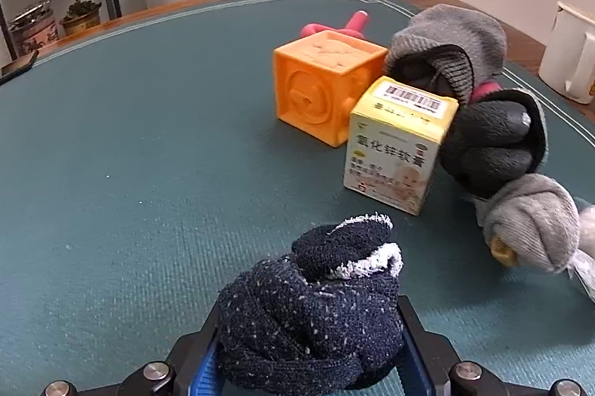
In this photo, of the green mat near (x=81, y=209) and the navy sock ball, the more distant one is the green mat.
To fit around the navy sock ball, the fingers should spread 0.051 meters.
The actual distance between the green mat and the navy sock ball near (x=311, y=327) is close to 0.181 meters.
